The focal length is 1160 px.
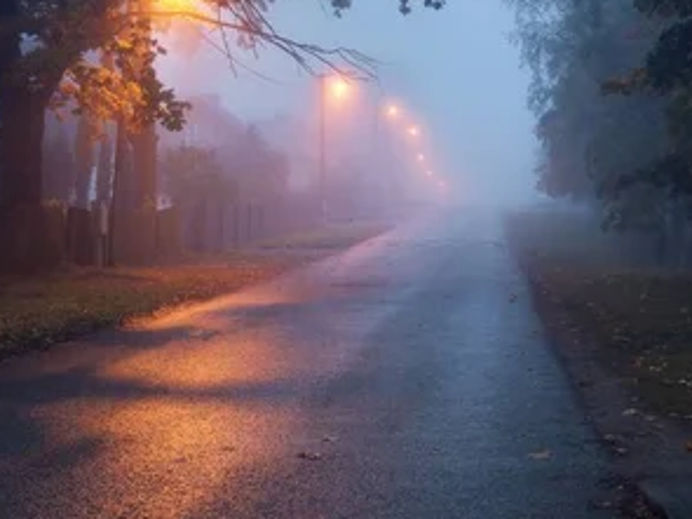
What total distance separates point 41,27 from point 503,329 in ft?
34.6

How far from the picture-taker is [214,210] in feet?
130

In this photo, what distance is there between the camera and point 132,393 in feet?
36.0

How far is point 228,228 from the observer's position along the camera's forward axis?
1648 inches

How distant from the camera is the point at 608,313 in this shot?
17.8 meters

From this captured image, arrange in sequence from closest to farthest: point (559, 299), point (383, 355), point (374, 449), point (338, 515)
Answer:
point (338, 515)
point (374, 449)
point (383, 355)
point (559, 299)

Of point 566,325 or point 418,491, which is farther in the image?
point 566,325

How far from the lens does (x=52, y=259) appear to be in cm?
2402

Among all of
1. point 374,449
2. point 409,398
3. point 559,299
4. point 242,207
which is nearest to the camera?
point 374,449

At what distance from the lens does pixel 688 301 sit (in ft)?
60.7

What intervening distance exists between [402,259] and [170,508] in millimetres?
27129

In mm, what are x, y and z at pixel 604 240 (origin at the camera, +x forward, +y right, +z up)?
(46249, 10327, 752)

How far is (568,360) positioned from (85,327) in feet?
21.6

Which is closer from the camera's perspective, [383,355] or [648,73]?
[383,355]

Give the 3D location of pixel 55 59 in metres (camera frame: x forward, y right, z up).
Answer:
(20.60, -5.14, 3.53)

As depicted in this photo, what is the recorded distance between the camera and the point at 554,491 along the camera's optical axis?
7.45 meters

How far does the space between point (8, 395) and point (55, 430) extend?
1.81m

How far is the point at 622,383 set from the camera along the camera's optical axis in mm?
11739

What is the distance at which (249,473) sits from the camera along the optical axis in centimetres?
785

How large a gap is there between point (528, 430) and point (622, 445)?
33.5 inches

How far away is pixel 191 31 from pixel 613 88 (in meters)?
10.1

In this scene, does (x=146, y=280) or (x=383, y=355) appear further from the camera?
(x=146, y=280)

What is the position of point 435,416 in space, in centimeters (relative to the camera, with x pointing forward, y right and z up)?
(992, 76, -133)
